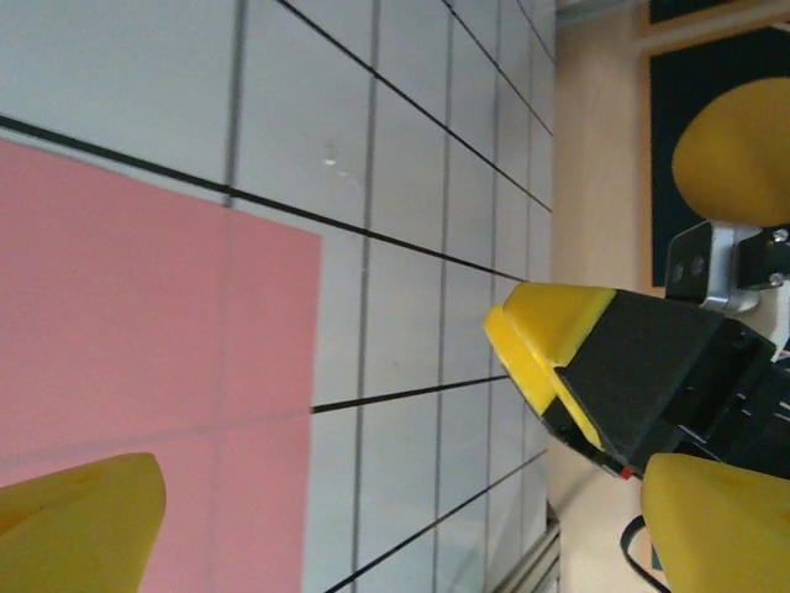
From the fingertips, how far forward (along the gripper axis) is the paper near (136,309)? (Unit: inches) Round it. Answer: 3 inches.
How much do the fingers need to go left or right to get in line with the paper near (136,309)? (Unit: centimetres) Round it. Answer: Left by 9 centimetres.
